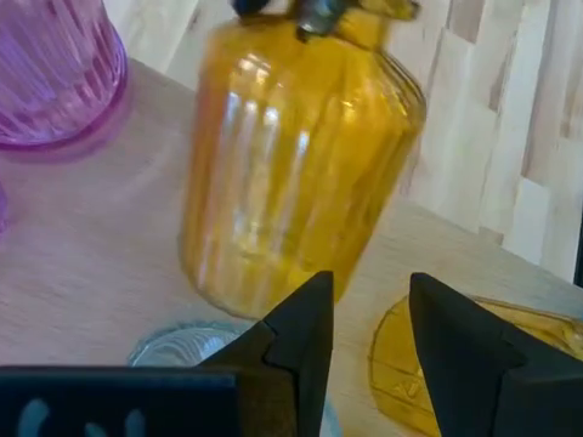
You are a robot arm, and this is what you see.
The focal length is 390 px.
Should a centred tool travel towards or away from the left side of the frame to grab the pink vase @ [38, 54]? towards
To push the pink vase @ [38, 54] toward the amber vase @ [310, 113], which side of the pink vase @ [38, 54] does my hand go on, left or right, from the camera's view? left
